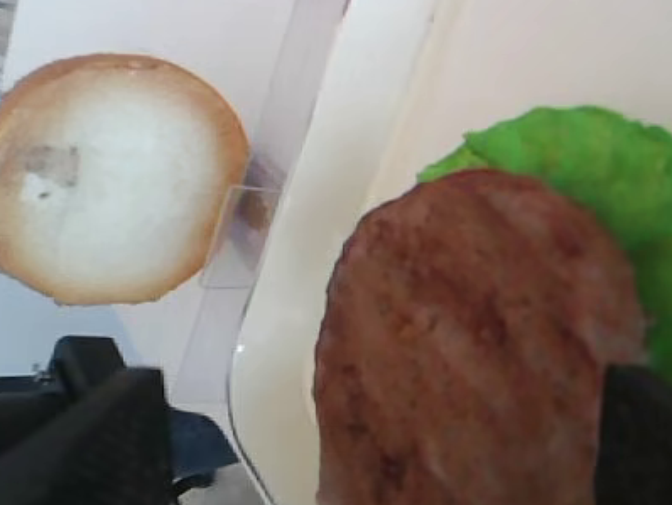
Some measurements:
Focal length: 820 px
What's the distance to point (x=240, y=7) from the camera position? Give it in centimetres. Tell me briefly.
The range from the camera to point (x=240, y=7) is 35.5 centimetres.
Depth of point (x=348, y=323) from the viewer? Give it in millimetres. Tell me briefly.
The camera is separated from point (x=348, y=323) by 170 millimetres.
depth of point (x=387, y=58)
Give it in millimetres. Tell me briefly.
The estimated depth of point (x=387, y=58) from the camera is 248 millimetres.
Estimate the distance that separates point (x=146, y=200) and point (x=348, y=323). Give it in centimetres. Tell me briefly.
The vector from point (x=146, y=200) to point (x=348, y=323) has a length of 15.2 centimetres.
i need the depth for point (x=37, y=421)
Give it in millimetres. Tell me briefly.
Measured from the camera, point (x=37, y=421) is 443 millimetres away.
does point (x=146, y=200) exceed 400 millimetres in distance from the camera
No.
